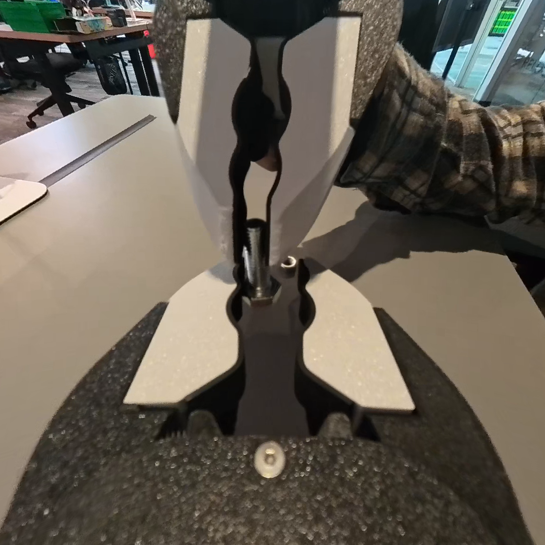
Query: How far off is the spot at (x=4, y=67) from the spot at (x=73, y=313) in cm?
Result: 329.0 centimetres
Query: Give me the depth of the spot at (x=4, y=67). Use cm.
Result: 218.3 centimetres
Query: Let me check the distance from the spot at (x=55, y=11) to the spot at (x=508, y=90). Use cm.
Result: 428.2 centimetres
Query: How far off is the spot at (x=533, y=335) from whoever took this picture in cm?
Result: 22.0 centimetres
